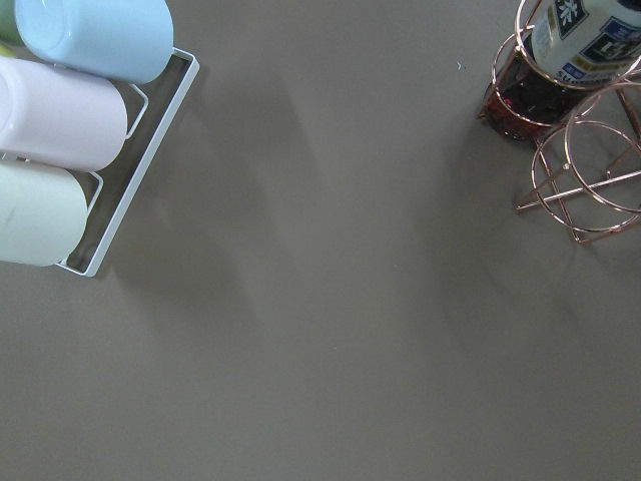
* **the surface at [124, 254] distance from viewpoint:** 42.7 centimeters.
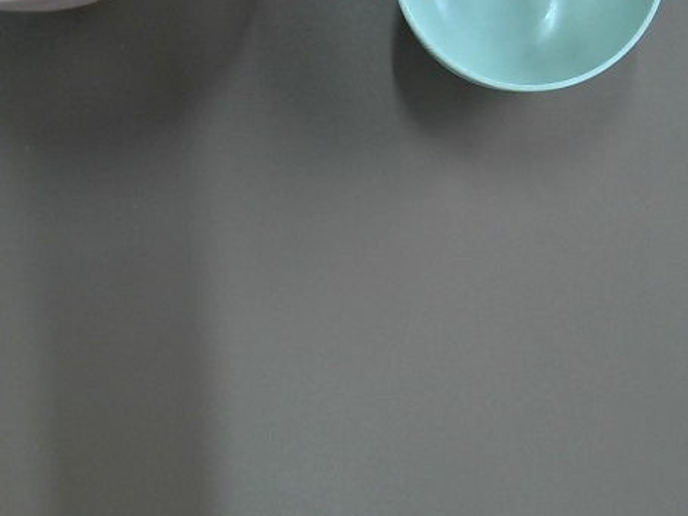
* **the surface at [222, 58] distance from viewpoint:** 38.7 centimeters.
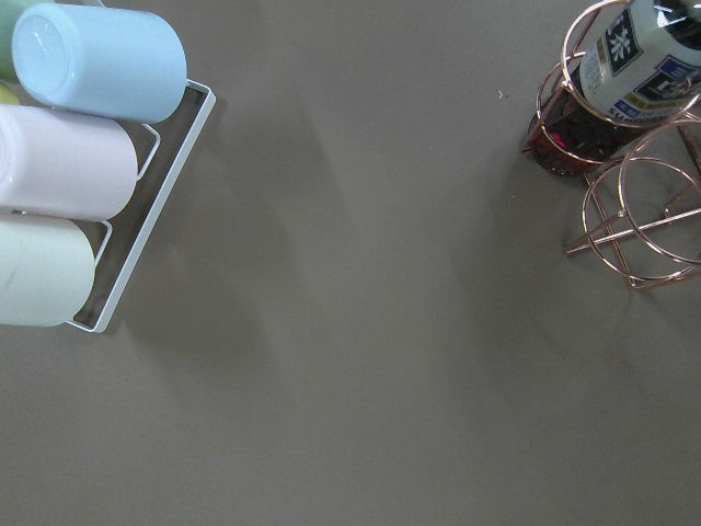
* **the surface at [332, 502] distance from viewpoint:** 38.4 centimeters.
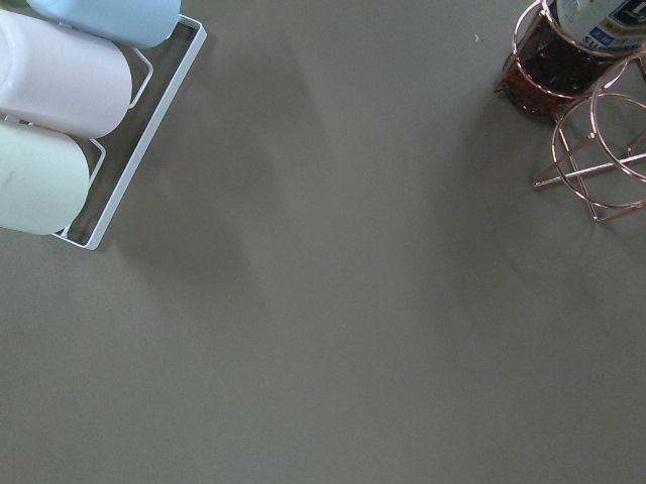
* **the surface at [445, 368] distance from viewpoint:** 37.7 centimeters.
